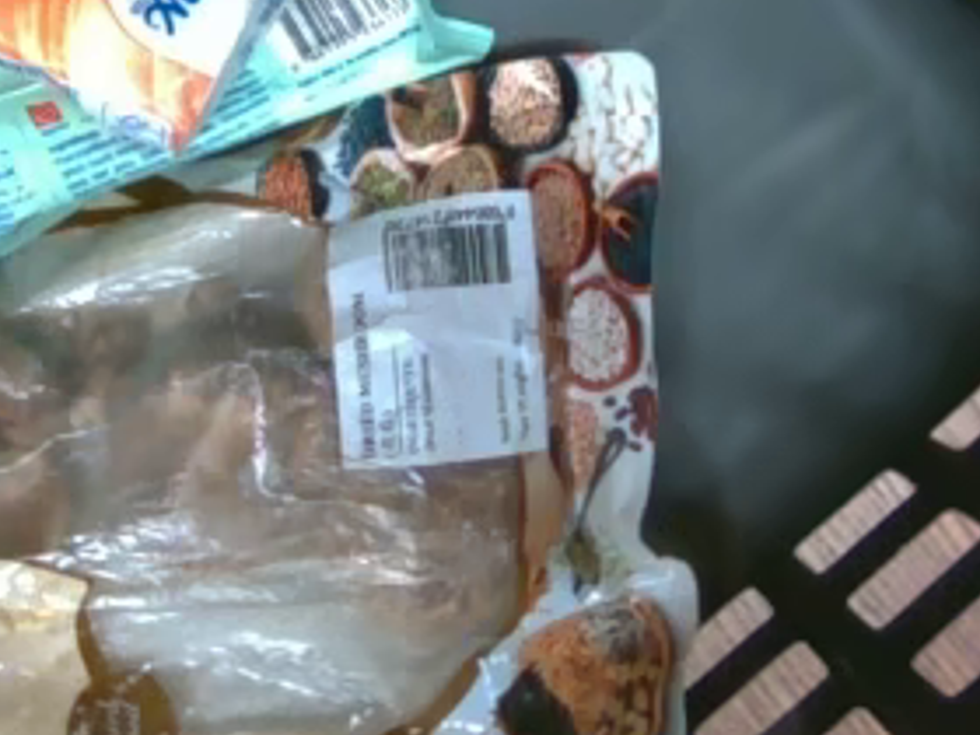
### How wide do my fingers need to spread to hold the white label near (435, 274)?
3.8 centimetres

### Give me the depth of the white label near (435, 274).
21.8 centimetres

